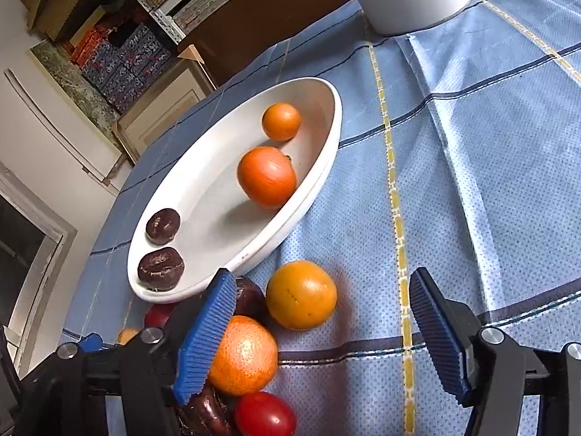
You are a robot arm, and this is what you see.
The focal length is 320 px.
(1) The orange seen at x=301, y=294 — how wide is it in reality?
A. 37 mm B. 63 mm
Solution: A. 37 mm
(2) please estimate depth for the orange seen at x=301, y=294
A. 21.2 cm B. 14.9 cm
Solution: B. 14.9 cm
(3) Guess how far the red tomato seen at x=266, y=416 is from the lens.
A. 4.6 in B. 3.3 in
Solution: A. 4.6 in
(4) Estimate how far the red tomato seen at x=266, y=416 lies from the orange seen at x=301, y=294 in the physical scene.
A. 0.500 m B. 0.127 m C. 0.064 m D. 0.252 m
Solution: C. 0.064 m
